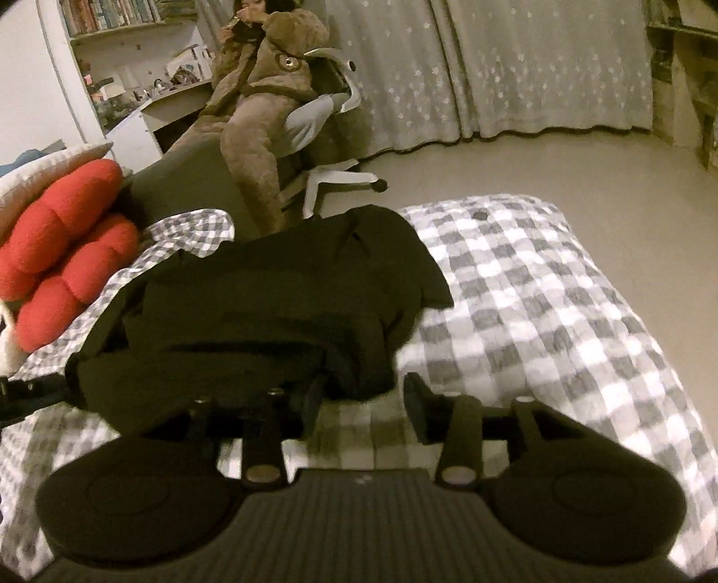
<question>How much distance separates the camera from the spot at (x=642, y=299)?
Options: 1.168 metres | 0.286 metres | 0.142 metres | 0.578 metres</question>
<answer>0.578 metres</answer>
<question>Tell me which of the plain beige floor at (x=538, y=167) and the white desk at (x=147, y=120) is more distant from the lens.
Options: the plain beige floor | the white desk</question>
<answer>the plain beige floor</answer>
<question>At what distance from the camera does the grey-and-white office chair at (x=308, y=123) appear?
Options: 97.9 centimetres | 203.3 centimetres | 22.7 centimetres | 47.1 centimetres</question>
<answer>97.9 centimetres</answer>
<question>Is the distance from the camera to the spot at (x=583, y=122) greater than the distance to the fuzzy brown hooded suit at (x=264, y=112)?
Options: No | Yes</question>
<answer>Yes</answer>
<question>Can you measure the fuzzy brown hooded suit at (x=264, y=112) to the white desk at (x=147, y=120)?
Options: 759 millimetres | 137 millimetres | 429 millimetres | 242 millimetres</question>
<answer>429 millimetres</answer>
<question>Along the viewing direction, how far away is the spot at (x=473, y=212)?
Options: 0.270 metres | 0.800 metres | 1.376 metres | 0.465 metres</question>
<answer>0.270 metres</answer>
